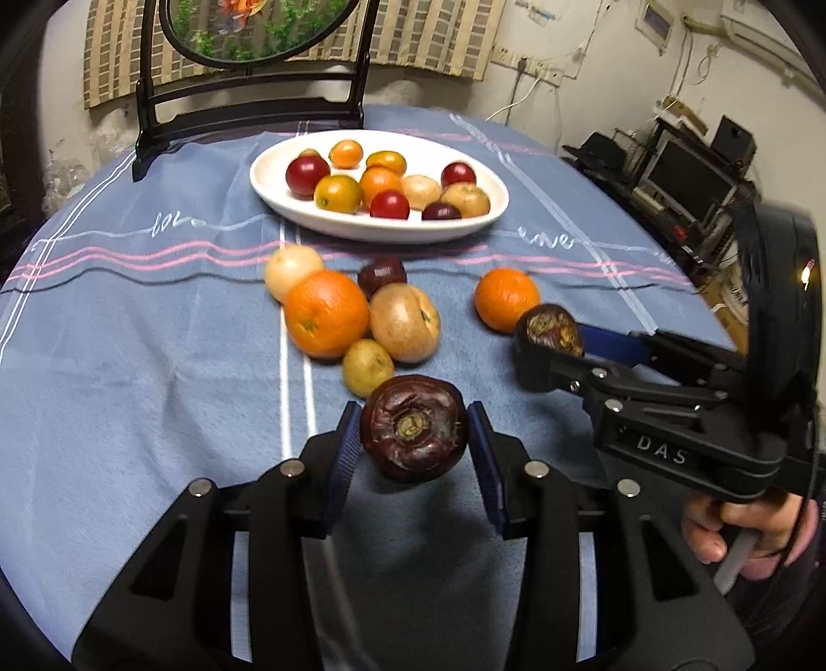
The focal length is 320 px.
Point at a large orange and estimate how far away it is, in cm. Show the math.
Pixel: (325, 308)
Endpoints: (292, 340), (360, 289)
Size in the image = √((360 - 292)² + (340 - 289)²) = 85 px
Physical size ≈ 4.3 cm
Depth = focal length × physical size / size in the image = 320 × 4.3 / 85 = 16.2 cm
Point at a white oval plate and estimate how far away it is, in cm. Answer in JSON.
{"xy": [426, 157], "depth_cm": 35.7}
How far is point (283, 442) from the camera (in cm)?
13.6
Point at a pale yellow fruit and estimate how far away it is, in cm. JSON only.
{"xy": [290, 264], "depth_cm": 17.4}
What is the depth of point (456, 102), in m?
0.961
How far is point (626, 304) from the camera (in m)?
0.261
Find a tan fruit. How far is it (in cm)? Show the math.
Pixel: (406, 322)
Endpoints: (405, 284), (405, 362)
Size in the image = 362 - 284 = 78 px
Physical size ≈ 4.2 cm
Depth = focal length × physical size / size in the image = 320 × 4.2 / 78 = 17.2 cm
